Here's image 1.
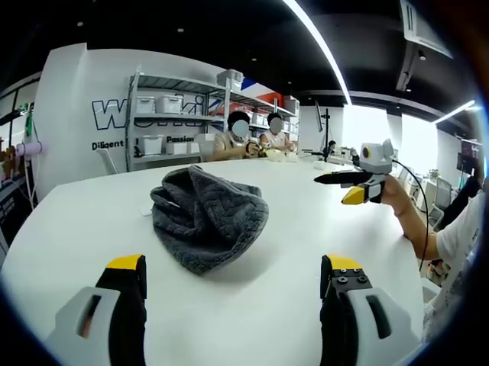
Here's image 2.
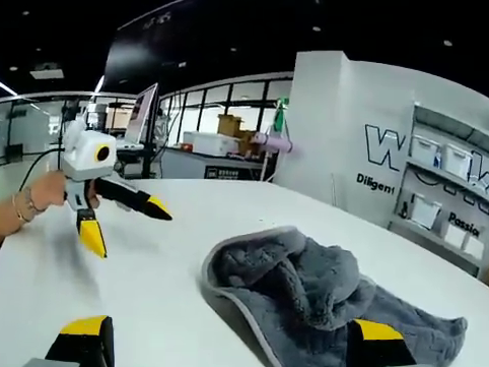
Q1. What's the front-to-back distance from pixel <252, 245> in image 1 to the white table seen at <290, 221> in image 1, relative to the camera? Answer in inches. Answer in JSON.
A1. {"answer_in": 2.9}

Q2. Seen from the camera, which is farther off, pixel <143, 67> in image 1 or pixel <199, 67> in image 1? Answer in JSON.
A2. {"answer": "pixel <199, 67> in image 1"}

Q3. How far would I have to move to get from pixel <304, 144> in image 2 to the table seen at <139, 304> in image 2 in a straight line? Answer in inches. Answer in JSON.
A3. {"answer_in": 106.6}

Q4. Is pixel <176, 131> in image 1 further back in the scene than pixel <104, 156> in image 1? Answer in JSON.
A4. {"answer": true}

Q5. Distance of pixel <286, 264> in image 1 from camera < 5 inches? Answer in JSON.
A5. {"answer": false}

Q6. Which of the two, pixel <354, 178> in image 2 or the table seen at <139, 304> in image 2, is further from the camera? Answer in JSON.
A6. {"answer": "pixel <354, 178> in image 2"}

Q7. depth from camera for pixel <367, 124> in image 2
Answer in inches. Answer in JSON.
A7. {"answer_in": 82.9}

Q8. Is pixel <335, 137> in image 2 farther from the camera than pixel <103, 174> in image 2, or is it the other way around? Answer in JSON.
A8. {"answer": "pixel <335, 137> in image 2"}

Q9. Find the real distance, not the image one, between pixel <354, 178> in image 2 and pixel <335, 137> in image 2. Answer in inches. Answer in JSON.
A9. {"answer_in": 21.0}

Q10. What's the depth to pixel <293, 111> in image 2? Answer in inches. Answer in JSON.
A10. {"answer_in": 107.9}

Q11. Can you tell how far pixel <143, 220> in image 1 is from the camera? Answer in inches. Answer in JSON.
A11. {"answer_in": 10.3}

